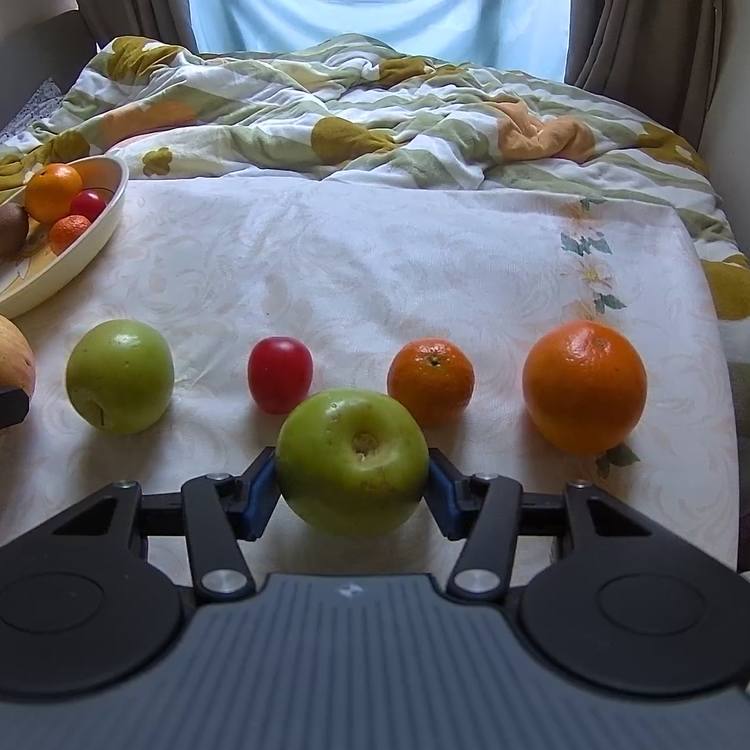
Q1. After turning the printed photo 360 degrees, which side of the green apple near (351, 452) is the orange near (585, 381) on, right or left?
A1. right

Q2. Which way should the camera pan to bring the orange near (585, 381) to the middle of the frame: right or left?
A2. right

Q3. Assuming identical actual sizes, which would cover fewer pixels: the green apple or the red tomato near (280, 368)?
A3. the red tomato

Q4. If someone denied that the green apple is nearer the camera than the red tomato near (280, 368), would they be wrong or right?
A4. wrong

